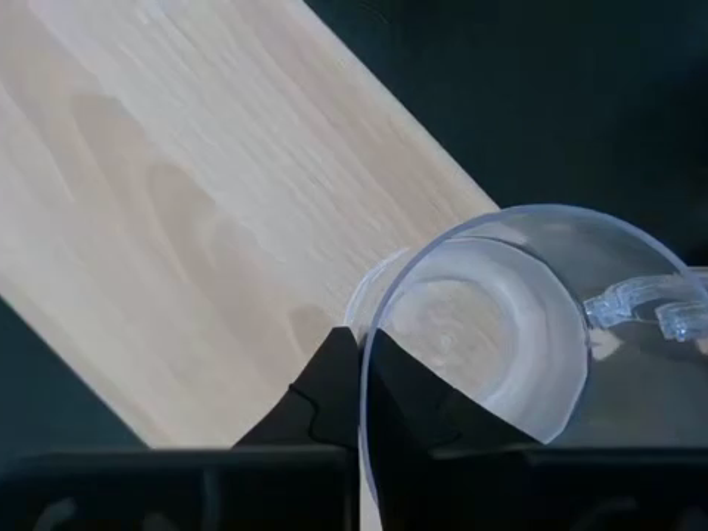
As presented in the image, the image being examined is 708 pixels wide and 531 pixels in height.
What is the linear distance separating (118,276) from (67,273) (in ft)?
0.081

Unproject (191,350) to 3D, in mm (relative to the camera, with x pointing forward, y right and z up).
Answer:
(222, -78, -40)

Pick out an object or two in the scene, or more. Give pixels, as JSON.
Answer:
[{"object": "handle", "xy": [686, 303]}]

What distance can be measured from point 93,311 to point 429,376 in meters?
0.193

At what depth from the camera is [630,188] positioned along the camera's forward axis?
28.1cm

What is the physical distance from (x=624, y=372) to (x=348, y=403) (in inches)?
4.15

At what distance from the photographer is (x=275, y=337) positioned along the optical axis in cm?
22.6

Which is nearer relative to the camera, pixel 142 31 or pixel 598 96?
pixel 142 31

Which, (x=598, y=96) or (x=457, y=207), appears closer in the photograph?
(x=457, y=207)

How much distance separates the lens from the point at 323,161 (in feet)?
0.735

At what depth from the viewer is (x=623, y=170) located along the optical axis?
0.921 feet

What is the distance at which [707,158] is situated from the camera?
11.18 inches

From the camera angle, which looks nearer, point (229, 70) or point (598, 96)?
point (229, 70)

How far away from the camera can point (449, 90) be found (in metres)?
0.271

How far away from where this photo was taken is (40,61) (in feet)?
0.682

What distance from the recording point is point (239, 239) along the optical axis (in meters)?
0.222

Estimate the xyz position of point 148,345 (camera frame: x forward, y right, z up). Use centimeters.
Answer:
(22.0, -9.8, -3.8)

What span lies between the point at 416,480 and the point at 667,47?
12.26 inches
